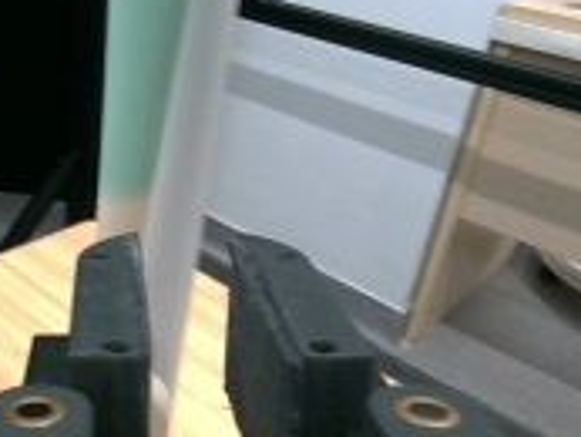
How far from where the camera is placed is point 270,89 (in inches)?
64.64

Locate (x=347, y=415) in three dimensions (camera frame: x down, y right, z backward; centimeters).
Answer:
(2.0, 0.6, -7.8)

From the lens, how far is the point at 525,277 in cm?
205.5

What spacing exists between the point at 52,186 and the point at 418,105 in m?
0.785

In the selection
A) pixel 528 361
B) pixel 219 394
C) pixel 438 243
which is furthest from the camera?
pixel 528 361

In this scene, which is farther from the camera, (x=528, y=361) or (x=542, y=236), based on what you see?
(x=528, y=361)

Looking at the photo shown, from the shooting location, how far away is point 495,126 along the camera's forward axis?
1.472m

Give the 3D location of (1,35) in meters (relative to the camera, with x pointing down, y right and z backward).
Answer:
(-0.431, -0.667, -1.618)

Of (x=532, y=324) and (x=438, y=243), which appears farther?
(x=532, y=324)

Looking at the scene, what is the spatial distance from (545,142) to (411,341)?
1.689ft

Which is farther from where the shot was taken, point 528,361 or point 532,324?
point 532,324

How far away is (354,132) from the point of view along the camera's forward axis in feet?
5.167

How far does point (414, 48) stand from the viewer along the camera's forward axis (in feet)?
3.813

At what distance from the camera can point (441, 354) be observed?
168.3 centimetres

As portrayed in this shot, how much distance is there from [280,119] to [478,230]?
50.7cm

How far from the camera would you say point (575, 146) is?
141.4 cm

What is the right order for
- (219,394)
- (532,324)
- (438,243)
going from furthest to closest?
(532,324) → (438,243) → (219,394)

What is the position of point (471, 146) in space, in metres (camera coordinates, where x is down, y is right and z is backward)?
(-0.133, 0.327, -1.487)

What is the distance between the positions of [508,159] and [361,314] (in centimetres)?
46.8

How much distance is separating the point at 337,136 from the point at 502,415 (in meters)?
0.642

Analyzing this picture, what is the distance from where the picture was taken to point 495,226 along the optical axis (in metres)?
1.530

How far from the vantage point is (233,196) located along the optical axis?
178.7cm

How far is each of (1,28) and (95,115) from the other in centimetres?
32.8
